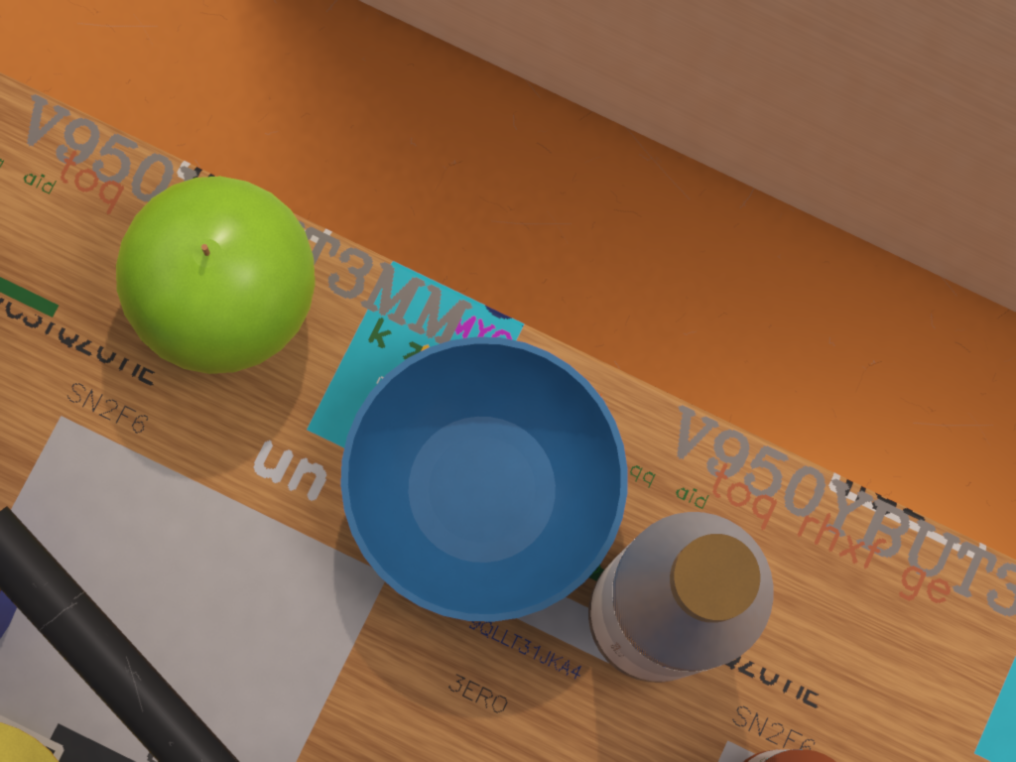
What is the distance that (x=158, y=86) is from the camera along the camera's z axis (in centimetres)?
162.5

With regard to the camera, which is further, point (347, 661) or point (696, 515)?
point (347, 661)

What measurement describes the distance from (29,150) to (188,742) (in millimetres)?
305

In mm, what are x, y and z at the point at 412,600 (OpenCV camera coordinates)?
(-40, 91, 845)

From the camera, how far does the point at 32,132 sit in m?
0.917

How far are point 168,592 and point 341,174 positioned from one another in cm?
77.9

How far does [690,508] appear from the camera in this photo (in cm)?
89.9

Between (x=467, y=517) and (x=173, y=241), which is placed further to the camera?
(x=467, y=517)

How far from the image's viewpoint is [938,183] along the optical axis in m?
1.445

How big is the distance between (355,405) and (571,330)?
0.714m

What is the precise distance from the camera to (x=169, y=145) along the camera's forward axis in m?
1.617

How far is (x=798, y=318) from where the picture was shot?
161.3 centimetres

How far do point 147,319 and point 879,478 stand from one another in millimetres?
875

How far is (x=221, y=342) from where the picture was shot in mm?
841

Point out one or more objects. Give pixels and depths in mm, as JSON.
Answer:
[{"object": "bowl", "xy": [484, 478], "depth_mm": 894}]

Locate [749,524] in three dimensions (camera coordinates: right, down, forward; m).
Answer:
(0.106, 0.063, 0.899)

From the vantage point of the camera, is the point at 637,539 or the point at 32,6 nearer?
the point at 637,539

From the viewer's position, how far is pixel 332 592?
88.6cm
